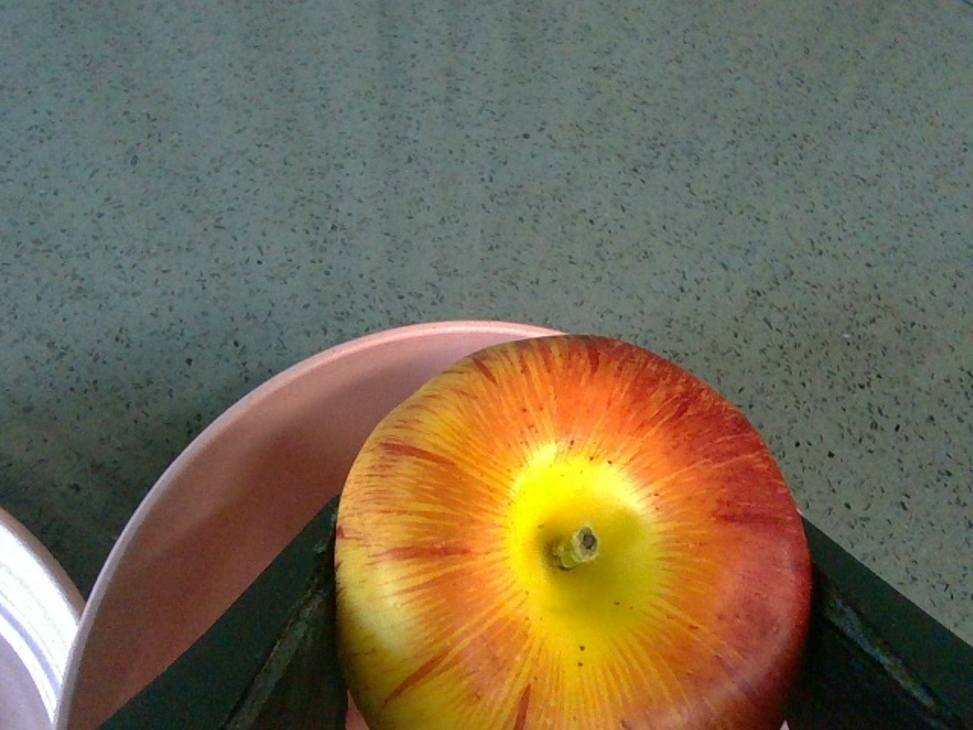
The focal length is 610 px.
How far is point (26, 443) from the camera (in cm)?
16.2
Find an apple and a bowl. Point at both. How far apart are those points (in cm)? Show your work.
Apple: pixel (572, 546), depth: about 7.4 cm
Bowl: pixel (268, 449), depth: about 11.8 cm
Difference across the image: about 5.3 cm
Depth difference = 11.8 - 7.4 = 4.4 cm
Total distance = sqrt(difference across the image^2 + depth difference^2) = sqrt(5.3^2 + 4.4^2) = 6.9 cm
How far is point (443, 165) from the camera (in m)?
0.235
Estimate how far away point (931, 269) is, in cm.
23.3
